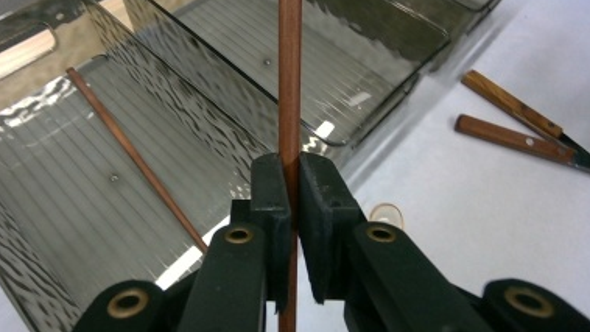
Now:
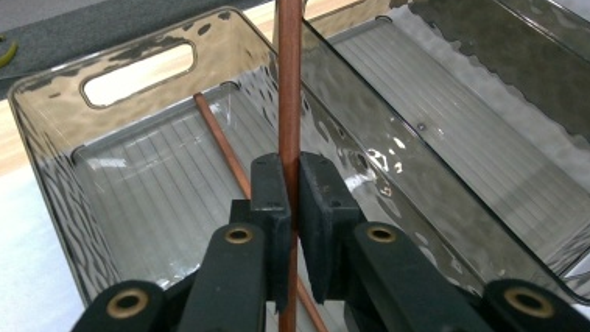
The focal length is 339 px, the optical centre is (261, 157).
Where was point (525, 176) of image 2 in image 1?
[351, 85]
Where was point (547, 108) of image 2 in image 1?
[355, 27]
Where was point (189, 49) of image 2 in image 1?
[45, 28]
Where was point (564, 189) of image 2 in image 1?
[380, 89]
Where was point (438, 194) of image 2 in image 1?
[252, 101]
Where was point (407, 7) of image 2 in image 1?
out of view
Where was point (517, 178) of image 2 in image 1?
[345, 87]
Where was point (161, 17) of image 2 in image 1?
hidden
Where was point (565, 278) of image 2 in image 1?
[355, 144]
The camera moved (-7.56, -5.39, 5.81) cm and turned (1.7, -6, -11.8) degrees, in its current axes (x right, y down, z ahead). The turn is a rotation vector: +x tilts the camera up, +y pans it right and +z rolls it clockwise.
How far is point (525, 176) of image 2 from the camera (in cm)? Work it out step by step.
Same point in image 1: (351, 85)
Lens distortion: small
Corrected for the turn = (351, 85) rotated by (-1.7, 6, 11.8) degrees = (402, 117)
Parallax in x = 402 - 525 = -123 px
Pixels from centre = 402 - 261 = 141 px
Depth = (focal length * move right - pixels from centre * move ahead) / parallax = (339 * (-7.56) - 141 * 5.81) / (-123) = (-2562.84 - 819.21) / (-123) = -3382.05 / (-123) = 27.5 cm
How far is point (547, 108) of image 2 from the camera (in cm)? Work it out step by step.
Same point in image 1: (355, 27)
Lens distortion: small
Corrected for the turn = (355, 27) rotated by (-1.7, 6, 11.8) degrees = (418, 60)
Parallax in x = 418 - 547 = -129 px
Pixels from centre = 418 - 261 = 157 px
Depth = (focal length * move right - pixels from centre * move ahead) / parallax = (339 * (-7.56) - 157 * 5.81) / (-129) = (-2562.84 - 912.17) / (-129) = -3475.01 / (-129) = 26.9 cm
